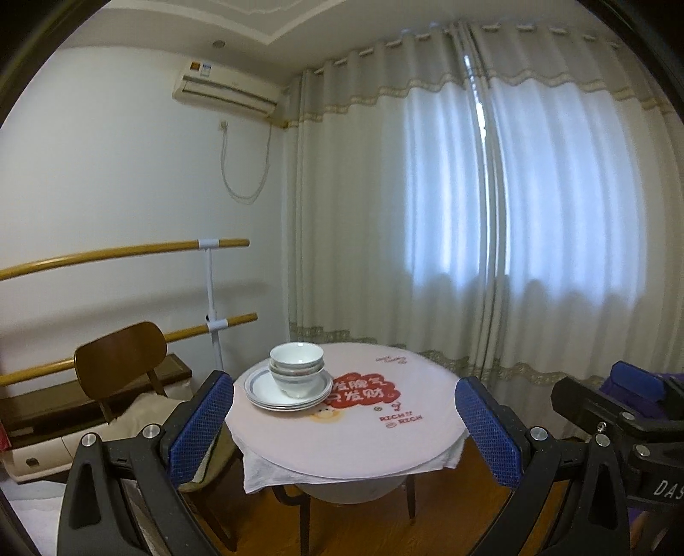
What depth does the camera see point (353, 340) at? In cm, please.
177.7 cm
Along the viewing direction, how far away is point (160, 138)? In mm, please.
1195 mm
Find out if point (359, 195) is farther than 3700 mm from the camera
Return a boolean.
false
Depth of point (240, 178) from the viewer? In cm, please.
176.2 cm
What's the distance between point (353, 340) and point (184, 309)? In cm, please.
113.7 cm
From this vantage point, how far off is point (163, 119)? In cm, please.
117.4 cm
